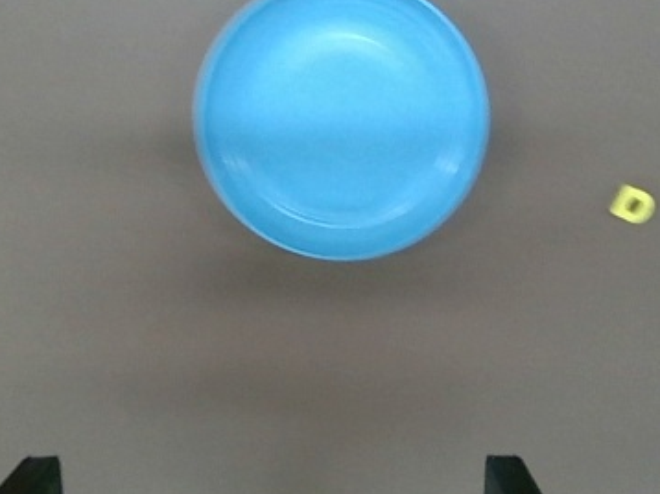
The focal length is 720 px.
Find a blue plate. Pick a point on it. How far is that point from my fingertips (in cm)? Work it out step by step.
Where the fingertips would meet: at (276, 471), depth ≈ 16.4 cm
Blue plate: at (341, 115), depth ≈ 50.4 cm
Ahead = object depth - fingertip depth = 50.4 - 16.4 = 34.0 cm
Right of the fingertips ≈ 2.5 cm
Down from the fingertips ≈ -12.3 cm
Total distance = √(ahead² + right² + down²) = √(34.0² + 2.5² + (-12.3)²) = 36.2 cm
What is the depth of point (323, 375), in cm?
56.3
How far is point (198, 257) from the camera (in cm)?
53.8
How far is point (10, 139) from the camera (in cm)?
51.6
